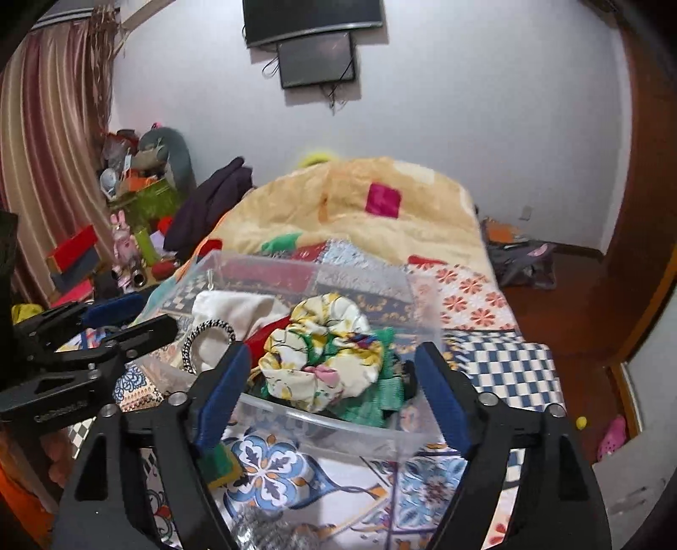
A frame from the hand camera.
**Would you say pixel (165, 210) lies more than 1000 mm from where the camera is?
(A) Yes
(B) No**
A

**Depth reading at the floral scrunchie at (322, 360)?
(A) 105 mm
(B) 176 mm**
B

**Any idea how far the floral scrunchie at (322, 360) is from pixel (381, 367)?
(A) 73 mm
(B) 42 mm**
B

